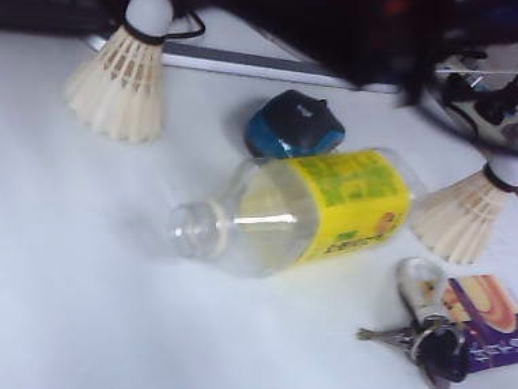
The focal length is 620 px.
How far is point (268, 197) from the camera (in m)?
0.332
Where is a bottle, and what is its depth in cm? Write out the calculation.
Location: (287, 211)
Edges: (282, 159), (310, 260)
Size in pixels = sqrt((310 - 282)^2 + (260 - 159)^2) = 105 px
Actual size ≈ 6.0 cm
Distance from the camera = focal length * actual size / size in pixels = 620 * 6.0 / 105 = 35.4 cm
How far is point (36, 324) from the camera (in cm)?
28.3
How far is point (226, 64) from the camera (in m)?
0.487
